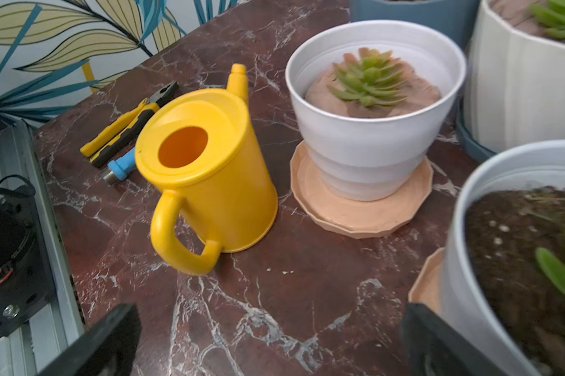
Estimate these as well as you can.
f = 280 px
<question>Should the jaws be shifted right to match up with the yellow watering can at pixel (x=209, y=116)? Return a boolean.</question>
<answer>False</answer>
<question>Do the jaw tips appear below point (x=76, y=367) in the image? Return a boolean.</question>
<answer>False.</answer>
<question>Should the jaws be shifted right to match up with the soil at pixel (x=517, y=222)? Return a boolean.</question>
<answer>True</answer>
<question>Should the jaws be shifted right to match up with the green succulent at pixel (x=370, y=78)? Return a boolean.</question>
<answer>True</answer>
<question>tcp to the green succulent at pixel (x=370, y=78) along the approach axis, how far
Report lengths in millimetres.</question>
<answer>Close to 164mm.</answer>
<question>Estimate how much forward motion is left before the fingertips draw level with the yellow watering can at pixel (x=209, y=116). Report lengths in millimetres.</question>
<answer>Around 150mm to go.</answer>
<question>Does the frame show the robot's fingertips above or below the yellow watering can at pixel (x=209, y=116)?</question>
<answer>The robot's fingertips appear below the yellow watering can at pixel (x=209, y=116) in the frame.</answer>
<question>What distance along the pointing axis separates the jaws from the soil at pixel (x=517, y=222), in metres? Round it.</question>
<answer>0.06m forward.</answer>
